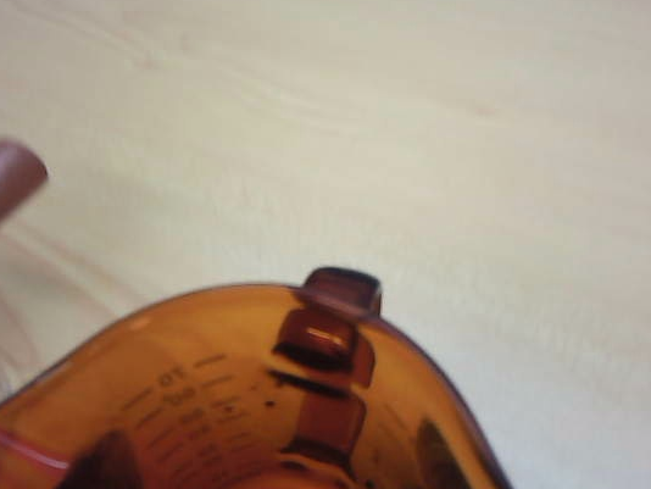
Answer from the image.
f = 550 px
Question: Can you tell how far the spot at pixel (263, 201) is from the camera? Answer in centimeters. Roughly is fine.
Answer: 21 centimeters

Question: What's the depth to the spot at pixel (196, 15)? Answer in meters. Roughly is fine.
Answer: 0.32 meters

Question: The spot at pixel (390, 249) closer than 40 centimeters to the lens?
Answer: yes

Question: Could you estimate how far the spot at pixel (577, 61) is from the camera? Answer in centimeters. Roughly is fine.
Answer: 28 centimeters

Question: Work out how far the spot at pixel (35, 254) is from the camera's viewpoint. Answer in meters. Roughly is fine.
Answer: 0.19 meters

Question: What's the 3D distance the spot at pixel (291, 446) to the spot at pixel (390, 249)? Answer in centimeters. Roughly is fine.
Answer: 10 centimeters

